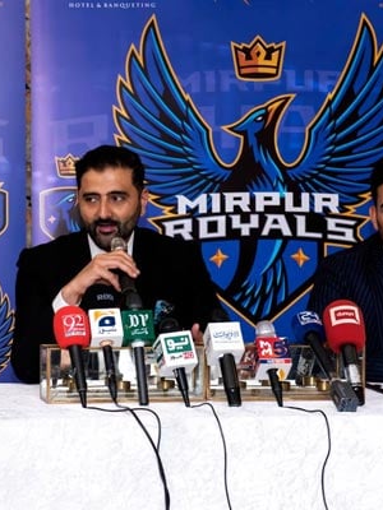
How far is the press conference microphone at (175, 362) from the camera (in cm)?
244.7
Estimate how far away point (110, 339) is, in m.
2.500
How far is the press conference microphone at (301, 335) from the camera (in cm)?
262.7
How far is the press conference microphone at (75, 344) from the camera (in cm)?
246.7
